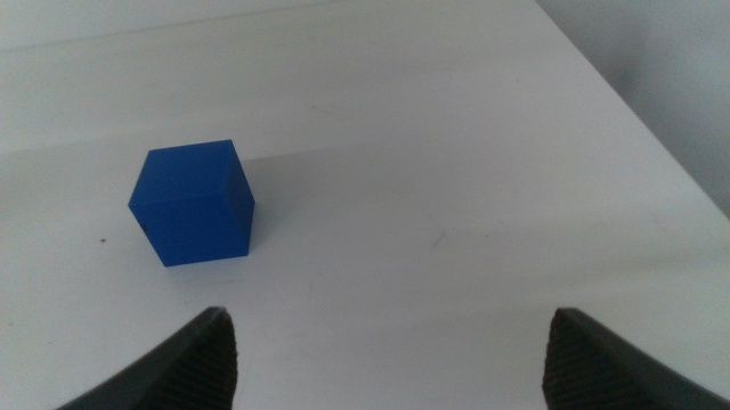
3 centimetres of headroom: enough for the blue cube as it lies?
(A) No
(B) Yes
(A)
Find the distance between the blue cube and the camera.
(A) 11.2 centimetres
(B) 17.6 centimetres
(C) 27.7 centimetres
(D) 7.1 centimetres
(C)
